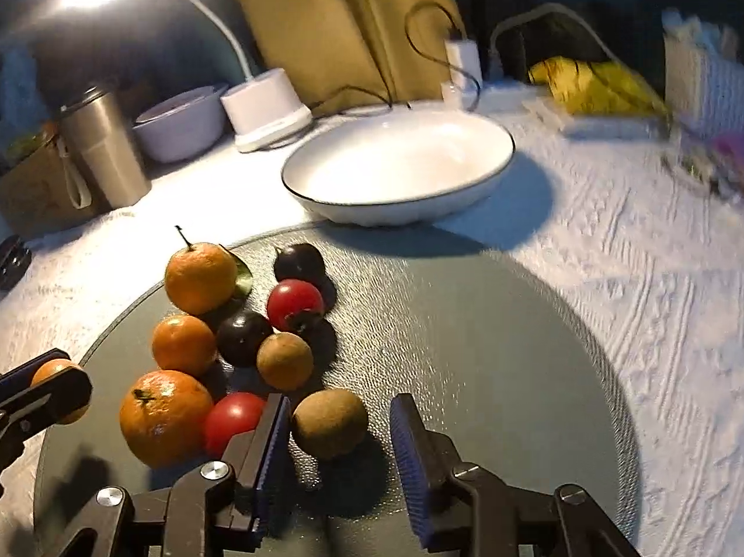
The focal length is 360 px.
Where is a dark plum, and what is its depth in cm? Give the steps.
Location: (245, 337)
Edge pixels: (227, 363), (256, 312)
Size in the image = sqrt((256 - 227)^2 + (363 - 312)^2) = 59 px
True size: about 2.8 cm
Distance = focal length * true size / size in the image = 360 * 2.8 / 59 = 17.1 cm
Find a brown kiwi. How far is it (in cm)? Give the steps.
Location: (330, 424)
Edge pixels: (318, 391), (342, 455)
Size in the image = sqrt((342 - 318)^2 + (455 - 391)^2) = 68 px
True size: about 2.4 cm
Distance = focal length * true size / size in the image = 360 * 2.4 / 68 = 12.7 cm
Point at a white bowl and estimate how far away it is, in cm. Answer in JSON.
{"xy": [397, 161], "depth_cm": 27.7}
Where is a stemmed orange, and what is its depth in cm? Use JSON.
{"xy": [200, 278], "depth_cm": 18.3}
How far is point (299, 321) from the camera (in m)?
0.161
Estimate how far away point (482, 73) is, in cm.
34.5
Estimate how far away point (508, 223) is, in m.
0.203
